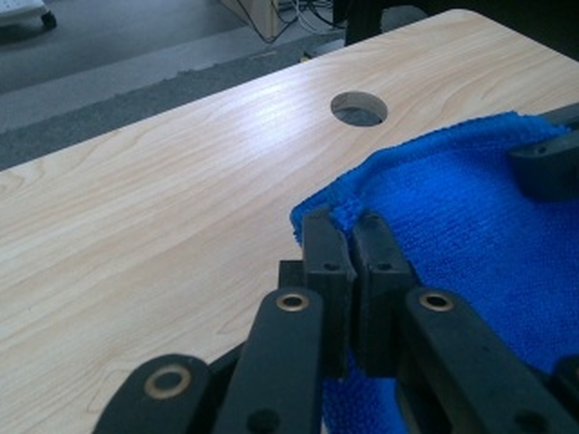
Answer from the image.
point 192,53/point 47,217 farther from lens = point 192,53
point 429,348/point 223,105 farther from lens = point 223,105
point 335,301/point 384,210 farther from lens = point 384,210
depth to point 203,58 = 144.0 cm
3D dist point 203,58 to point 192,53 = 5.5 cm
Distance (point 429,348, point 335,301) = 2.2 cm
